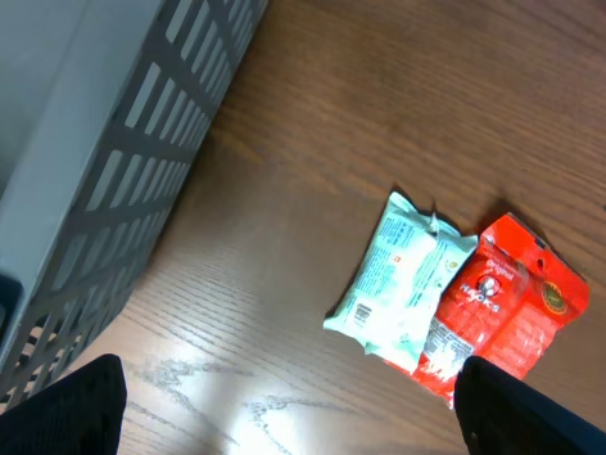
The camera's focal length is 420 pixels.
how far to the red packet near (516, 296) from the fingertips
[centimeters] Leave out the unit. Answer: 30.4
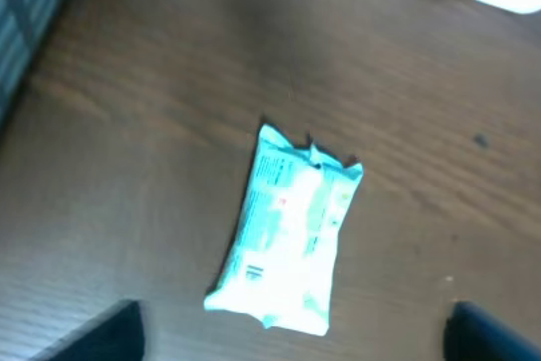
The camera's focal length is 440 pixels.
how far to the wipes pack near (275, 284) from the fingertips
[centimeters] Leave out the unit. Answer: 20.3
